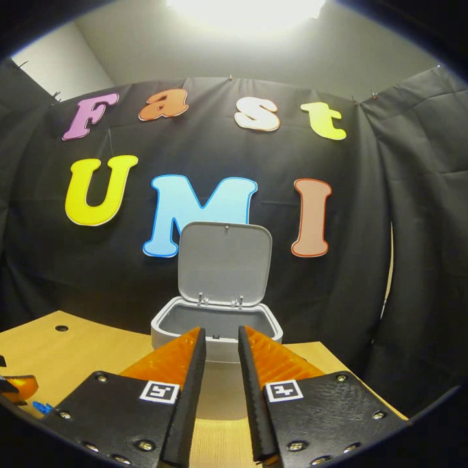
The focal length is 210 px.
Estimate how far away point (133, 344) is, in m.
0.544
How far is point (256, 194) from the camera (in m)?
0.633
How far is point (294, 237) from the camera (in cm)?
64.5
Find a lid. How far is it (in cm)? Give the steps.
Location: (223, 247)
Edge pixels: (178, 260), (269, 267)
Span in pixels = √((269 − 178)² + (267 − 260)²) = 91 px
Real span ≈ 19.0 cm
Depth = focal length × real span ÷ span in pixels = 210 × 19.0 ÷ 91 = 43.8 cm
